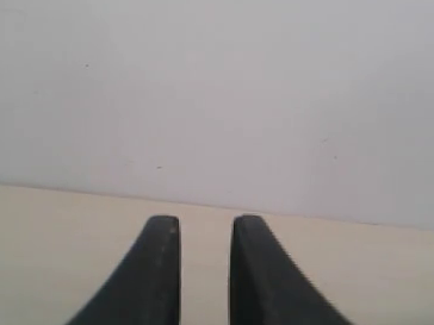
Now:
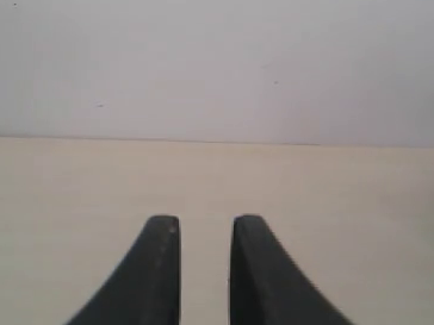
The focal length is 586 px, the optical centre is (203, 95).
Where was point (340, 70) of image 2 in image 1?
[406, 151]
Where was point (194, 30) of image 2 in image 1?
[260, 101]
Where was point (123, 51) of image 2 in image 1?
[189, 117]
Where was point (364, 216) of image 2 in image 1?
[427, 307]
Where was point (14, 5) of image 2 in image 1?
[91, 66]
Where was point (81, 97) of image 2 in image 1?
[144, 157]
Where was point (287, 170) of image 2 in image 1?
[347, 251]
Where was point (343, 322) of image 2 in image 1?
on the gripper
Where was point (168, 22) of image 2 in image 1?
[235, 91]
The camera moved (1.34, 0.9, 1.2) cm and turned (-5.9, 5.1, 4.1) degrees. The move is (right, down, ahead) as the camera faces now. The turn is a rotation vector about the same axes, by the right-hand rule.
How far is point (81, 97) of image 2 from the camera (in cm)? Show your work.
Match in image 1: (144, 157)
Lens distortion: small
With the camera's turn undone = (144, 157) rotated by (5.9, -5.1, -4.1) degrees = (94, 103)
Shift in x = 94 - 81 = 13 px
Pixels from centre = 94 - 203 = -109 px
Depth = (focal length * move right - pixels from centre * move ahead) / shift = (586 * 1.34 - (-109) * 1.2) / 13 = (785.24 - (-130.8)) / 13 = 916.04 / 13 = 70.5 cm
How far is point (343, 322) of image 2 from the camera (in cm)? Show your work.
Match in image 1: it moves with the camera, so can't triangulate
Estimated depth ~ 8.0 cm
